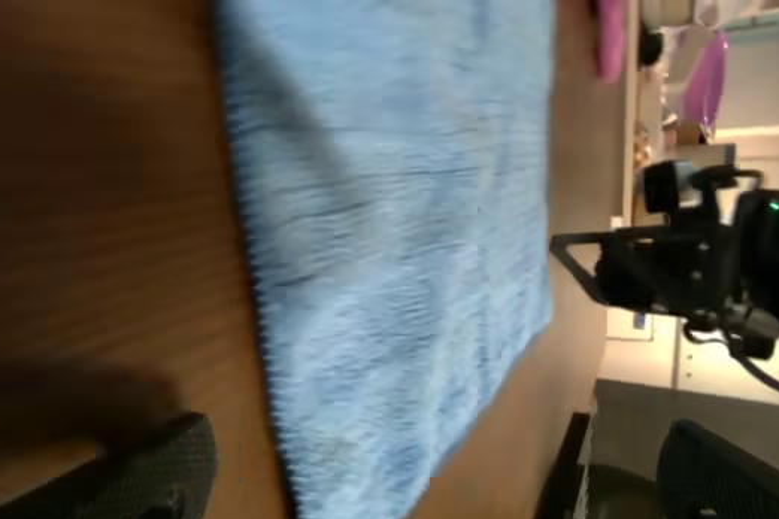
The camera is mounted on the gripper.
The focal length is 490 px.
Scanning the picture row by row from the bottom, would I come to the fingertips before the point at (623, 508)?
No.

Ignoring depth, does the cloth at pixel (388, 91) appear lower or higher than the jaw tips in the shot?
Higher.

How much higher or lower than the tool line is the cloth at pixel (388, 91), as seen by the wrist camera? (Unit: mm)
Up by 54 mm.

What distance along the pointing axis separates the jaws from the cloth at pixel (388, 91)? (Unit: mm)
98 mm.

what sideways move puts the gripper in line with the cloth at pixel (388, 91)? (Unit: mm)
Left by 14 mm.

